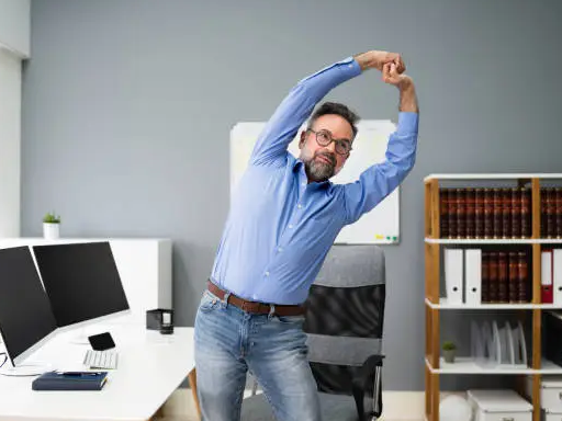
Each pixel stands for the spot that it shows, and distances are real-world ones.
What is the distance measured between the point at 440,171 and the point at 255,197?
2.47 metres

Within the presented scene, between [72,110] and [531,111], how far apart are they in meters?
3.02

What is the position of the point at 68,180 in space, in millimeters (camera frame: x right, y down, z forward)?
(-1424, -202, 4270)

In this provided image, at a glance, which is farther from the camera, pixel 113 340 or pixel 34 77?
pixel 34 77

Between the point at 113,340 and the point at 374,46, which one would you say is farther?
the point at 374,46

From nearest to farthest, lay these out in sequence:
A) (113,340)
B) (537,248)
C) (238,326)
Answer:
(238,326) → (113,340) → (537,248)

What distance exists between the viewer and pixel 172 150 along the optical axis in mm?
4233

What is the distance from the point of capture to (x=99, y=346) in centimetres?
261

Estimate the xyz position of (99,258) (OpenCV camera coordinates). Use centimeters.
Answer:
(-83, 22, 292)

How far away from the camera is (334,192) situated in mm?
2010

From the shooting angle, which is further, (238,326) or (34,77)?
(34,77)

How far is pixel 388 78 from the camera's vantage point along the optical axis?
75.9 inches

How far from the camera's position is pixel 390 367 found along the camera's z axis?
4135 millimetres

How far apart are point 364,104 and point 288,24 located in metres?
0.73

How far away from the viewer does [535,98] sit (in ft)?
13.6

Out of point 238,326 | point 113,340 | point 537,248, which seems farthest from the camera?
point 537,248

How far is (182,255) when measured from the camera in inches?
165

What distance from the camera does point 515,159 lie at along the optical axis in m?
4.13

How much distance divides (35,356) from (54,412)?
764mm

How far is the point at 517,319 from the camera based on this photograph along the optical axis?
4080mm

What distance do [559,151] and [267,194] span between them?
114 inches

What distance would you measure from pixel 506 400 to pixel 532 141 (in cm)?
163

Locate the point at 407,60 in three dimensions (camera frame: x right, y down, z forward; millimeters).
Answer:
(824, -974, 4173)
